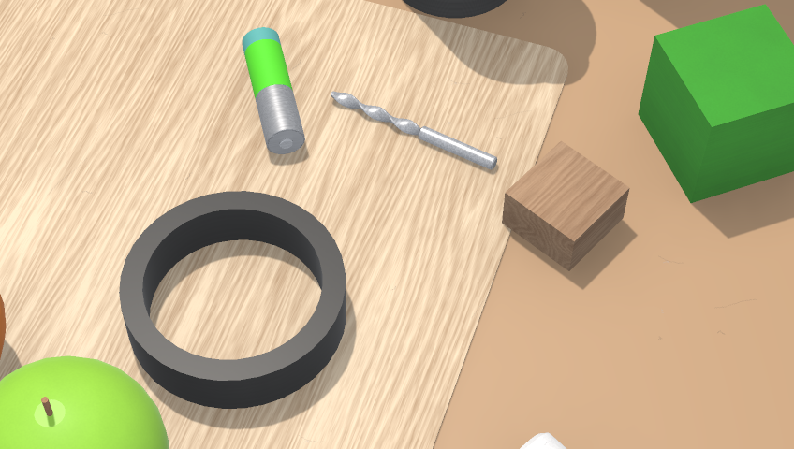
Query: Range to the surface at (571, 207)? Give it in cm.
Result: 68 centimeters
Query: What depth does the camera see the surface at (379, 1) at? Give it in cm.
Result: 78 centimeters
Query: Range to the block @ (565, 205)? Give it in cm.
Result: 68 centimeters
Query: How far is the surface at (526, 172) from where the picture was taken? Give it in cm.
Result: 69 centimeters
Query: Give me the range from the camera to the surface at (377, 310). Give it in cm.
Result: 67 centimeters
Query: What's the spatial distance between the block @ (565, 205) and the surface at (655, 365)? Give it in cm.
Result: 8 centimeters
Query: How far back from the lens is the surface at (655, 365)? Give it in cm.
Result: 66 centimeters
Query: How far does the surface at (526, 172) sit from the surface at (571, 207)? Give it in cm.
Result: 3 centimeters
